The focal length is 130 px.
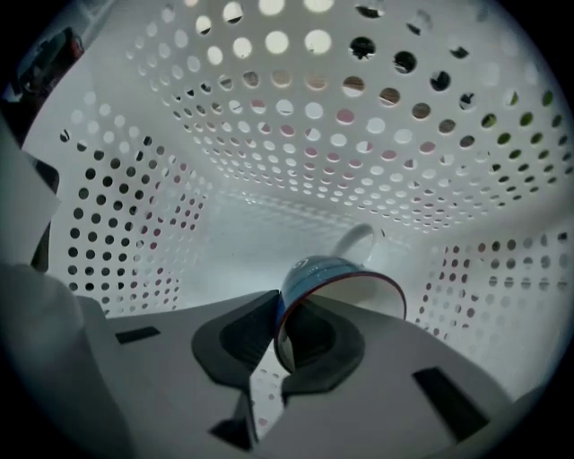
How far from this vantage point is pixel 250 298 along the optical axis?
0.091 meters

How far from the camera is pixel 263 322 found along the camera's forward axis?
0.087 m
